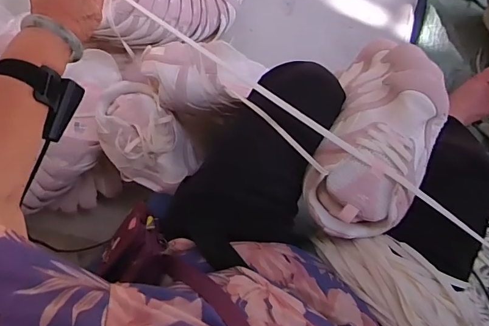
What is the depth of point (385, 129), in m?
0.458
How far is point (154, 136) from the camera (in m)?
0.664
